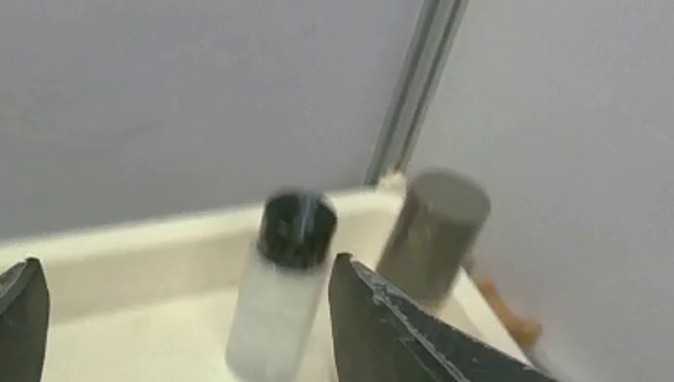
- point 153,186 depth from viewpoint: 70.5 centimeters
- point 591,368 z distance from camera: 75.7 centimeters
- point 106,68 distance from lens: 59.5 centimeters
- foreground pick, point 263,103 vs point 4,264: point 4,264
